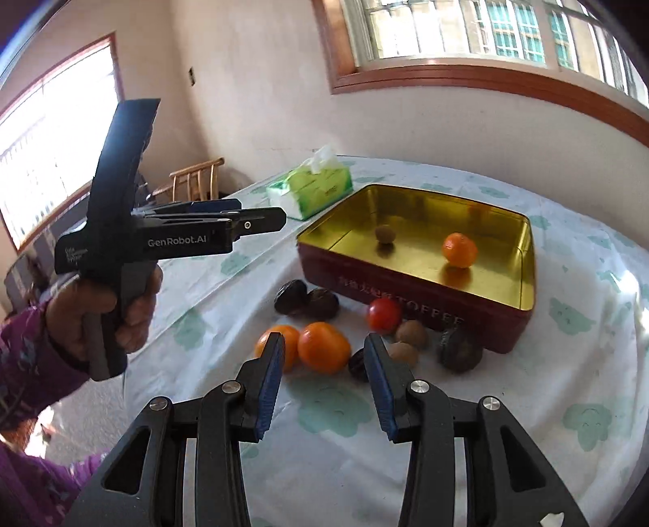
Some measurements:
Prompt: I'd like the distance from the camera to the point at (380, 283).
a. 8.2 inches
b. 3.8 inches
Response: a

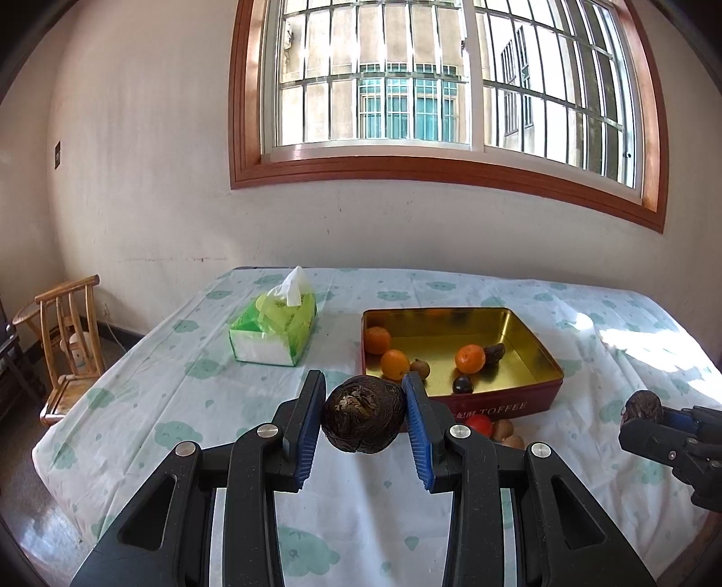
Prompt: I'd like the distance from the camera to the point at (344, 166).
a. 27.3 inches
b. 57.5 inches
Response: a

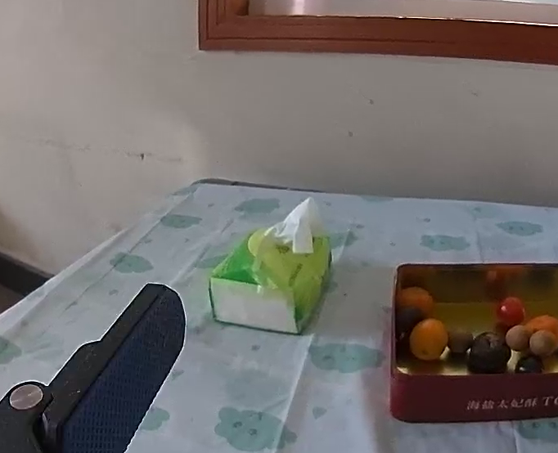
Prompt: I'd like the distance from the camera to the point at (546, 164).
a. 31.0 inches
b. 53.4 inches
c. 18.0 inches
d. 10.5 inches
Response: a

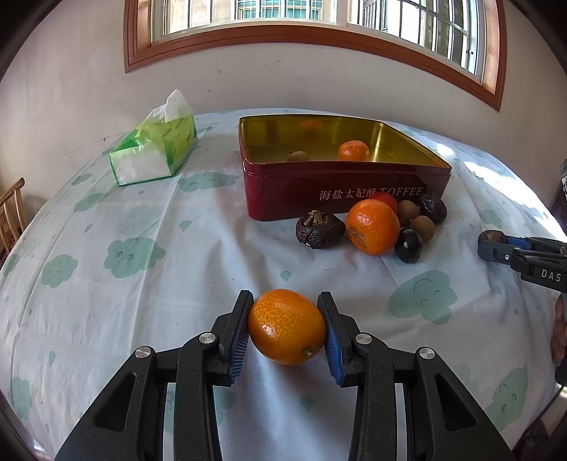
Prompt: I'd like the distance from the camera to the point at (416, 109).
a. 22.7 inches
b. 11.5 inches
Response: a

